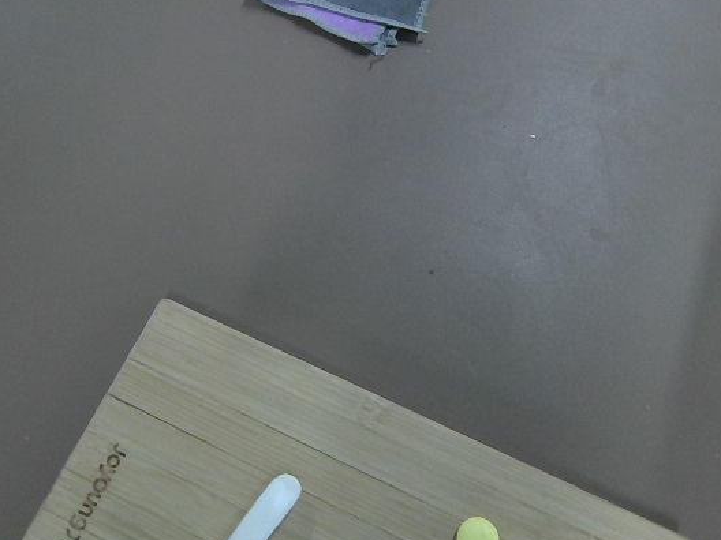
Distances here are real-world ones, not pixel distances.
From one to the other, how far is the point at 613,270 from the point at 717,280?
6.6cm

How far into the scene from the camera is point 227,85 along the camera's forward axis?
17.50 inches

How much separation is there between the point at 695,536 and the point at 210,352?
295mm

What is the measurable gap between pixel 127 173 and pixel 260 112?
0.099 m

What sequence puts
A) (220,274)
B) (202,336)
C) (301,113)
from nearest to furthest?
(202,336)
(220,274)
(301,113)

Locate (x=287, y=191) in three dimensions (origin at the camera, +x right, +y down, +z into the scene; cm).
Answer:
(-4.9, -5.3, 42.1)

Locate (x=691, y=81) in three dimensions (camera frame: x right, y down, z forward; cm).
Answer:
(23.7, -13.5, 44.7)

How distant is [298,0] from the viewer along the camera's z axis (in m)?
0.454

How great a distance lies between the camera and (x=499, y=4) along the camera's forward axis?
0.465m

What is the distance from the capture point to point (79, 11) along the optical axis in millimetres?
462

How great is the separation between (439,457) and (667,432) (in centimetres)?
13.9

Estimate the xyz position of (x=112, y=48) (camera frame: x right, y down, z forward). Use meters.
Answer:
(-0.180, -0.161, 0.453)

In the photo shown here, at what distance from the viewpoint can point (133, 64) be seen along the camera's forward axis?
0.449 m

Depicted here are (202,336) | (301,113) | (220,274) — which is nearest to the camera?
(202,336)

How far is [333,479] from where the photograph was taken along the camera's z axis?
1.151ft

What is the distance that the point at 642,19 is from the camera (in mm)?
462

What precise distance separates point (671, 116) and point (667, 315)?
5.69 inches

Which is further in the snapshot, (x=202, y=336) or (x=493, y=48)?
(x=493, y=48)

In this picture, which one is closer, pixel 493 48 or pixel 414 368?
pixel 414 368

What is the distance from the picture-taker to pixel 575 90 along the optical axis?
1.457 feet

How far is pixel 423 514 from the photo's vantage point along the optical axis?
346 millimetres

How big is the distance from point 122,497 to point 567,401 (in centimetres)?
26.0

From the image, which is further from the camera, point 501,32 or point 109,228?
point 501,32
